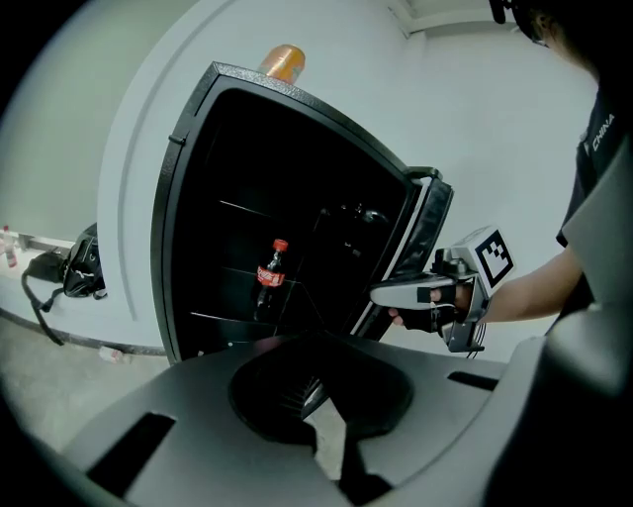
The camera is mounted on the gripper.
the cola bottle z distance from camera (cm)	30.3
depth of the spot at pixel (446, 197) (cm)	20.0
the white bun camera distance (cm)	White bun not found
